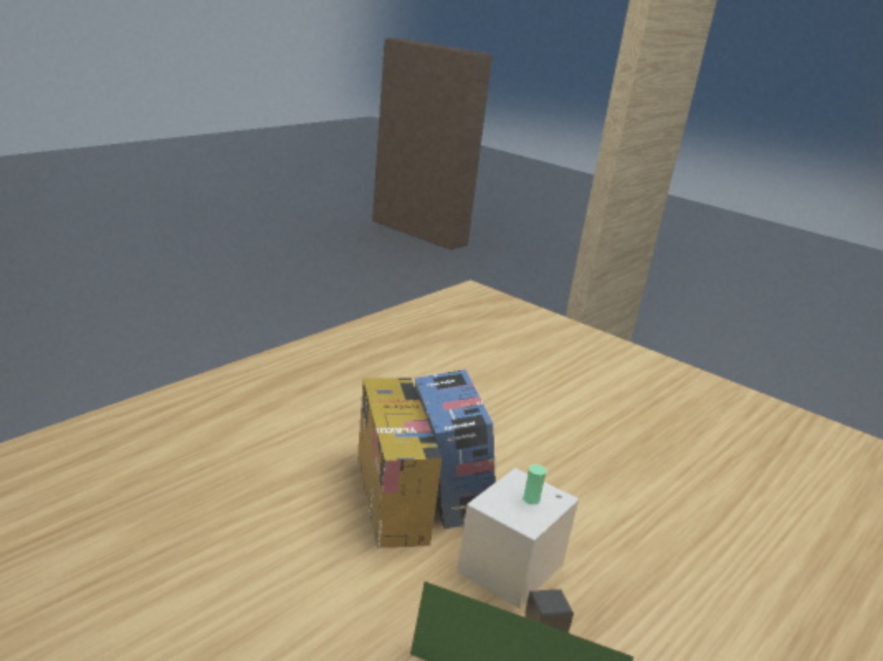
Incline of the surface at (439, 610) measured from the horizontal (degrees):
79°
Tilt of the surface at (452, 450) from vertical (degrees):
0°
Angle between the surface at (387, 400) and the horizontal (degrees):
0°
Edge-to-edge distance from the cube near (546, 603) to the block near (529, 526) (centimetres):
0.7 centimetres
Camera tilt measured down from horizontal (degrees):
24°
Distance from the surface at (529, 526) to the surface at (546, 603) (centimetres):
5.6 centimetres
